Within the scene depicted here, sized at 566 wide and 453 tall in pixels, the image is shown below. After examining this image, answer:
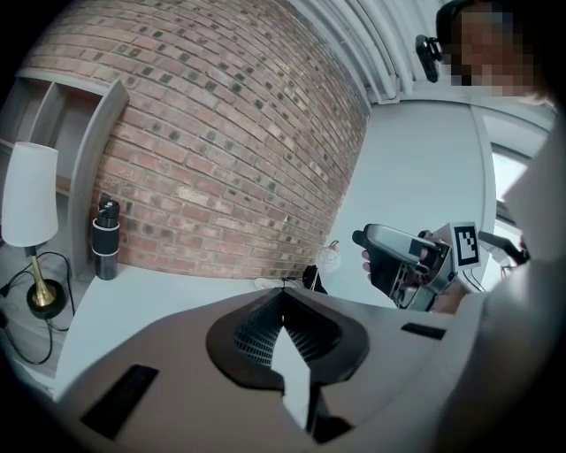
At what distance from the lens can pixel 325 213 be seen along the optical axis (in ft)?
3.209

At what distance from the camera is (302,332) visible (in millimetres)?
81

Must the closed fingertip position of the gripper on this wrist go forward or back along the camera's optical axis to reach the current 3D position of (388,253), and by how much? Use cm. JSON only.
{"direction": "forward", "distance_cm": 3.0}

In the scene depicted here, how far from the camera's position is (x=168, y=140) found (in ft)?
1.080

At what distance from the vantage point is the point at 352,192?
3.450 feet

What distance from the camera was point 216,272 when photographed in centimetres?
59.1

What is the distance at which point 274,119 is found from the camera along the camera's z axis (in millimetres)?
526

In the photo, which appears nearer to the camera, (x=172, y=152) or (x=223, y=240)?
(x=172, y=152)

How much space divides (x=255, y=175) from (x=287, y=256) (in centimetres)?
54.4

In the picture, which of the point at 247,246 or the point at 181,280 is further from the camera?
the point at 247,246

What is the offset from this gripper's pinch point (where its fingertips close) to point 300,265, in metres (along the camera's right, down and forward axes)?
(0.138, 0.269, 0.879)

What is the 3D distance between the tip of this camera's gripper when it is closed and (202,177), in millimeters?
502

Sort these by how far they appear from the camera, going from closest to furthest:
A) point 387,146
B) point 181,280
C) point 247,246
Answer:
1. point 181,280
2. point 247,246
3. point 387,146

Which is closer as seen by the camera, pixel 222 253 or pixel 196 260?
pixel 196 260

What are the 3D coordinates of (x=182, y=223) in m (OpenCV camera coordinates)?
(-0.377, -0.001, 0.447)

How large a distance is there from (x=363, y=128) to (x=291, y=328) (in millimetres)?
1573

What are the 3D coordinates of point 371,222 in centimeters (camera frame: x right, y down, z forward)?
(68.8, -0.9, 90.2)

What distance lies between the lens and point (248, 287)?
646 mm

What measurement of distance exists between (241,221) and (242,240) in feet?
0.310

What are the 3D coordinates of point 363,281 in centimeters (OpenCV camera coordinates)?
(59.7, 42.0, 83.3)

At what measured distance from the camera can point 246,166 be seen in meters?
0.531

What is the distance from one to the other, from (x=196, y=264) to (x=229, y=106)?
2.208ft

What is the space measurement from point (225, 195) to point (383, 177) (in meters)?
1.152

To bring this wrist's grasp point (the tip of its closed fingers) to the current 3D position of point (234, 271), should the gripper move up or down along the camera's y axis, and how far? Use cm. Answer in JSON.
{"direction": "down", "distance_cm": 19.3}

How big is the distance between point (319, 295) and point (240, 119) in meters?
0.622

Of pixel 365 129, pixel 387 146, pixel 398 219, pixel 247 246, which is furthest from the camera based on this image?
pixel 365 129

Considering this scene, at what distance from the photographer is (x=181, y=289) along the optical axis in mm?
415
